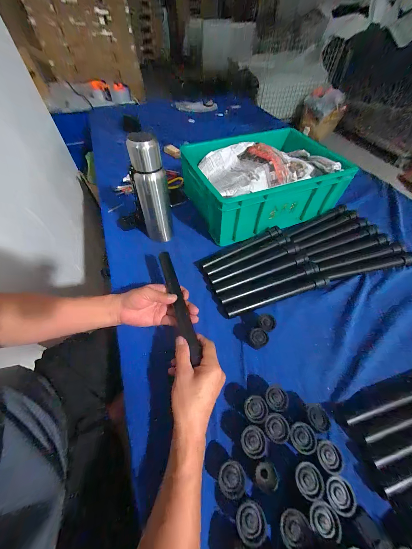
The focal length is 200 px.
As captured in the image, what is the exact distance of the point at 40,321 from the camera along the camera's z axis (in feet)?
1.095

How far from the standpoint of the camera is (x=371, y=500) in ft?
0.825

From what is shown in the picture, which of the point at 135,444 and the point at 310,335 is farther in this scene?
the point at 310,335

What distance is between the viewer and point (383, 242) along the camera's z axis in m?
0.523

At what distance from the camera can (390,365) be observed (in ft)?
1.204

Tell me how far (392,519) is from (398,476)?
0.051 m

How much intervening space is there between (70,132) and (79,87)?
29.9 centimetres

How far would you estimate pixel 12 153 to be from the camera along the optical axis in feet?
1.980

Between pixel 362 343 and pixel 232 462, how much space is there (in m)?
0.321

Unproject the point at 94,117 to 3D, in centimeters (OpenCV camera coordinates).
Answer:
(-62.4, -87.3, 111.4)

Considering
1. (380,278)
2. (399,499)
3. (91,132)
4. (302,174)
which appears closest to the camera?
(399,499)

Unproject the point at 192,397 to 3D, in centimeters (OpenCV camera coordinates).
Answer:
(-1.9, 17.0, 27.5)

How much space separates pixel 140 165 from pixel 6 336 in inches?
14.67

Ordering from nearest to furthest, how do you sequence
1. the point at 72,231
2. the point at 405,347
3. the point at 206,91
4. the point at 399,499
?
the point at 399,499 → the point at 405,347 → the point at 72,231 → the point at 206,91

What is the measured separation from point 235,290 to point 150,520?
1.175 feet

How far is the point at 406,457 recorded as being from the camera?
0.923 ft

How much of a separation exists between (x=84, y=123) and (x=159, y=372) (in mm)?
1414

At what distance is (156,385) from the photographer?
0.376 metres

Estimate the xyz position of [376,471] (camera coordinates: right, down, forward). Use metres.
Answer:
(0.231, 0.268, 0.271)

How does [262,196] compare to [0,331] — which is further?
[262,196]

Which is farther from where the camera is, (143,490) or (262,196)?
(262,196)

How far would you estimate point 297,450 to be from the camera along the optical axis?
27.6 centimetres

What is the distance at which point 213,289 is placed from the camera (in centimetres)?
44.8
